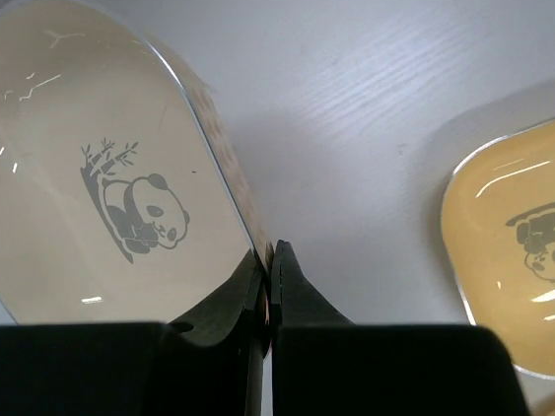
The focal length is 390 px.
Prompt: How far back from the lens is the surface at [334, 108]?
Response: 0.260m

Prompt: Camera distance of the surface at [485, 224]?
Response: 0.244m

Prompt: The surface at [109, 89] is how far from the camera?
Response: 0.166m

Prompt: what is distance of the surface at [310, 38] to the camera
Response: 0.257m

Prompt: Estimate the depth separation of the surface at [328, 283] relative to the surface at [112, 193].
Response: 0.099m

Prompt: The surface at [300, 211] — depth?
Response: 0.276m

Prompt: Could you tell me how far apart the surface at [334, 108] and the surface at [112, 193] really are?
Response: 0.152m

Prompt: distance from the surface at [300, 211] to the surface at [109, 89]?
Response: 0.150m

